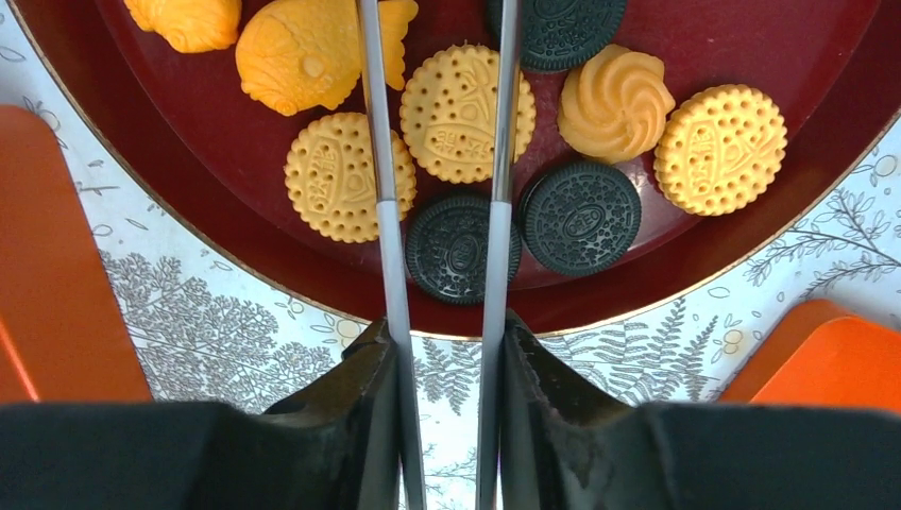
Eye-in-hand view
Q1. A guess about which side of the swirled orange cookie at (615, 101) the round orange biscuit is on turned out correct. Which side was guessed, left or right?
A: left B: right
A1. A

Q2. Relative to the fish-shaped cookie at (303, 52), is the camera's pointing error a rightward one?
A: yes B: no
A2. A

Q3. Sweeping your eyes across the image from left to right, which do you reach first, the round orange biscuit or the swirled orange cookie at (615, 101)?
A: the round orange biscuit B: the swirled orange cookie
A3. A

